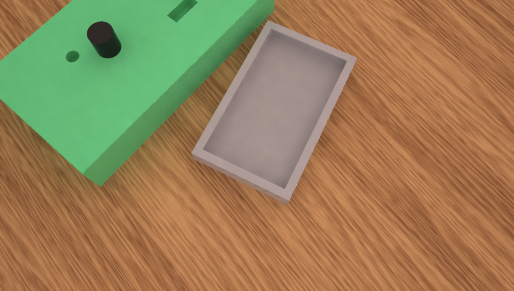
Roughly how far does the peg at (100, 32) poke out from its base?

Roughly 1.7 centimetres.

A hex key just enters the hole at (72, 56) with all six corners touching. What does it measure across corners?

Roughly 0.8 centimetres.

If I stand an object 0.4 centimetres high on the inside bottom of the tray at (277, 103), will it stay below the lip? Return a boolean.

True

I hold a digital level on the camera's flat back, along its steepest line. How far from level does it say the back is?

Roughly 19°.

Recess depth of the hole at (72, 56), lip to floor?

Roughly 0.8 centimetres.

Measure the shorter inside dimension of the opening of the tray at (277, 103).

Roughly 5.6 centimetres.

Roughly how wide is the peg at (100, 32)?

Roughly 1.6 centimetres.

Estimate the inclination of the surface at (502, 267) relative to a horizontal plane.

Roughly 0°.

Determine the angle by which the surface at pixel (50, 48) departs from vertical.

Roughly 90°.

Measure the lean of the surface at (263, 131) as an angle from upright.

Roughly 90°.

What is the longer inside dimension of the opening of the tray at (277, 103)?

Roughly 9.8 centimetres.

